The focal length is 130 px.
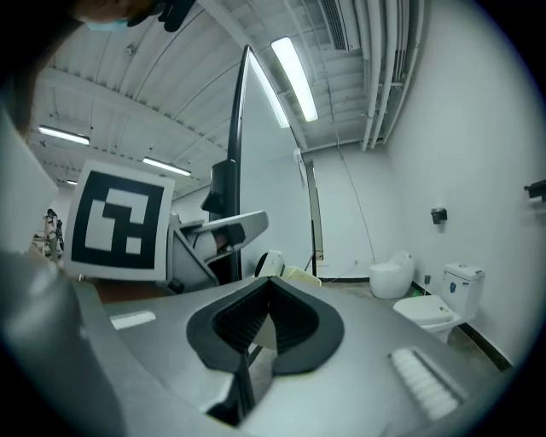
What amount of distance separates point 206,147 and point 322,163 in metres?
2.189

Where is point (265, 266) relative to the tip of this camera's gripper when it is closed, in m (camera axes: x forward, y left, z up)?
(0.062, 0.000, -0.018)

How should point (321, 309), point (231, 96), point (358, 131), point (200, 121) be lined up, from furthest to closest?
point (358, 131)
point (200, 121)
point (231, 96)
point (321, 309)

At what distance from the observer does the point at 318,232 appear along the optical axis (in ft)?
7.561

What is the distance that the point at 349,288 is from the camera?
1.675m

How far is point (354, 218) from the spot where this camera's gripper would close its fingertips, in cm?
232.7

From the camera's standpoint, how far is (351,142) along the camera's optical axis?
1918mm

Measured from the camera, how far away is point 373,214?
5.932ft

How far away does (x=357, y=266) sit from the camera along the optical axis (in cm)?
183.5

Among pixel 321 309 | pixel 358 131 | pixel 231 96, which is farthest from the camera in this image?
pixel 358 131

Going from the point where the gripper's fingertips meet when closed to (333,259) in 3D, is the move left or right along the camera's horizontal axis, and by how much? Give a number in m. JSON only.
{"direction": "right", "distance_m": 1.093}

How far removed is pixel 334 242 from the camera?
81.41 inches

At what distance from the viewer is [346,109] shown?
144.8 cm

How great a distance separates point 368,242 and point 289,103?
7.961ft

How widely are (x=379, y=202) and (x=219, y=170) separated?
2.477 meters

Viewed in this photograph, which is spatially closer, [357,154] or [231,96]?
[231,96]

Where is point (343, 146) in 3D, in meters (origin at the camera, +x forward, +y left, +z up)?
(2.121, -1.400, 1.321)

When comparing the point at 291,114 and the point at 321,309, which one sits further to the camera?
the point at 291,114

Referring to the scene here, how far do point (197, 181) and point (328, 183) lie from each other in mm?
3693

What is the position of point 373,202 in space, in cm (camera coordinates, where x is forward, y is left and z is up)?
(182.2, -171.6, 20.6)

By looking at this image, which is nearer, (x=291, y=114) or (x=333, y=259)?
(x=291, y=114)

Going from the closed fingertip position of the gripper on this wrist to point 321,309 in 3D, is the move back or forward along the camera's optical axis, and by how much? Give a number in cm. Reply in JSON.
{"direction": "back", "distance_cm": 3.3}

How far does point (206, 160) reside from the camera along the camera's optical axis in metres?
2.717

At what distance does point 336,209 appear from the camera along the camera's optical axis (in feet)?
6.930

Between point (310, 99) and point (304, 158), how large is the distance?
1.390 meters

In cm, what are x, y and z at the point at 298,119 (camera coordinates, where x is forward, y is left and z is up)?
(172.9, -43.2, 150.4)

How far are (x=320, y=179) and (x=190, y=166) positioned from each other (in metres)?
3.022
